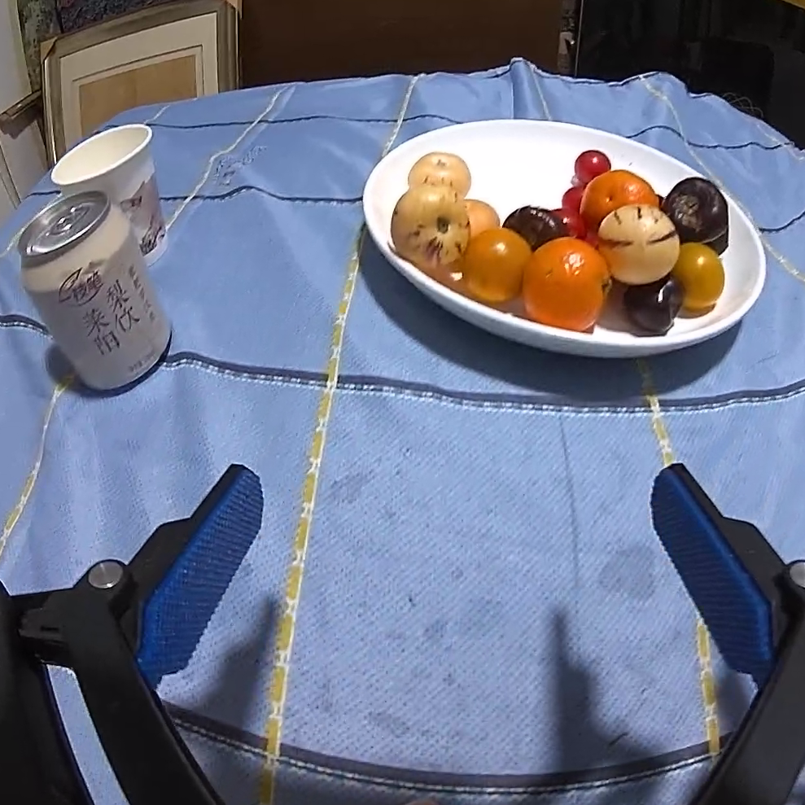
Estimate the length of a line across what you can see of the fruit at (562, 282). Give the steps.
Real size ≈ 4.0 cm
Opposite edges: (523, 271), (605, 295)
Size in the image = sqrt((605 - 523)^2 + (295 - 271)^2) = 85 px
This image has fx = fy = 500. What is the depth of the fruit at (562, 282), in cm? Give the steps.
Depth = focal length * real size / size in the image = 500 * 4.0 / 85 = 23.5 cm
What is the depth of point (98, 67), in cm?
95.9
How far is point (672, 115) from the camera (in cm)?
48.8
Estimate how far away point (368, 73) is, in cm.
115.5
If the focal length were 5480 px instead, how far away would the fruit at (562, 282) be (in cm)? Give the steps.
Depth = focal length * real size / size in the image = 5480 * 4.0 / 85 = 257.9 cm
